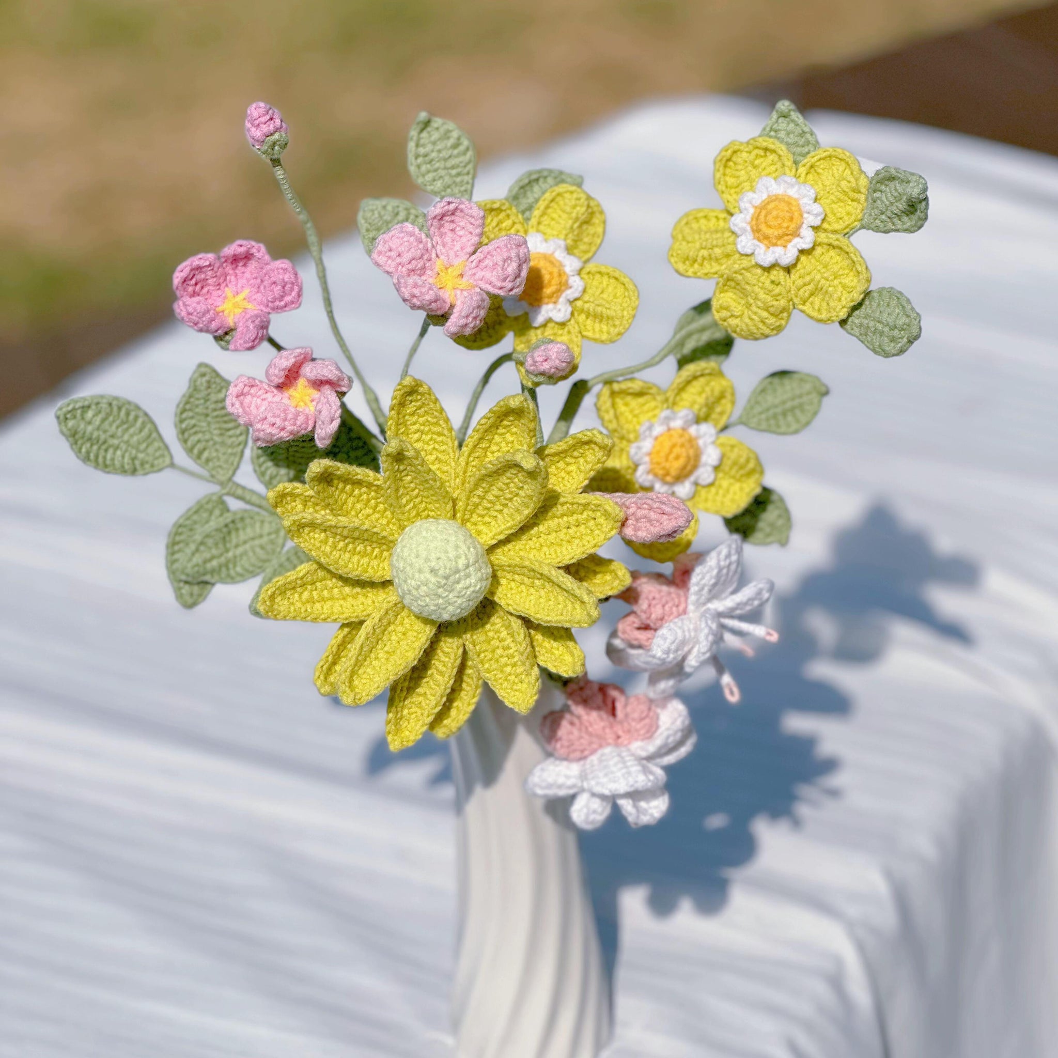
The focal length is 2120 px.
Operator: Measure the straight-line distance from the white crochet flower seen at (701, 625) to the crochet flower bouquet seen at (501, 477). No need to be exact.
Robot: 8 cm
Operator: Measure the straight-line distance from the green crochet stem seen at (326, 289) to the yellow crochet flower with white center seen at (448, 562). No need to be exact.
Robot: 9 cm
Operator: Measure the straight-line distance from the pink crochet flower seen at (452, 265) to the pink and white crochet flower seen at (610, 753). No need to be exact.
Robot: 16 cm
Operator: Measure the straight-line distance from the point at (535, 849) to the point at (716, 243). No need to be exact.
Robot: 21 cm
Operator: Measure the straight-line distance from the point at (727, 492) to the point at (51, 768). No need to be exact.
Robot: 35 cm
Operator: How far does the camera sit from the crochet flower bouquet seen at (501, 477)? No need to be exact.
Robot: 62 cm
